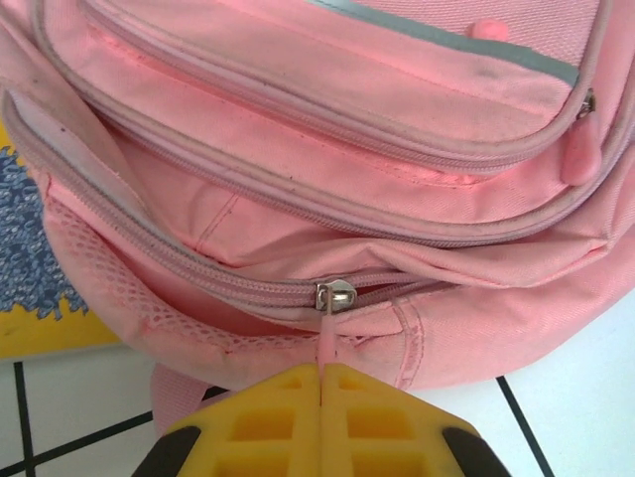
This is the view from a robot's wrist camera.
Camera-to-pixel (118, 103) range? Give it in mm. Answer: 131 millimetres.
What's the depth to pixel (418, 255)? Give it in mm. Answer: 127 millimetres.
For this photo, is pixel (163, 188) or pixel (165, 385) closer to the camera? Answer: Pixel (163, 188).
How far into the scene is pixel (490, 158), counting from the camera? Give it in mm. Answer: 129 millimetres.
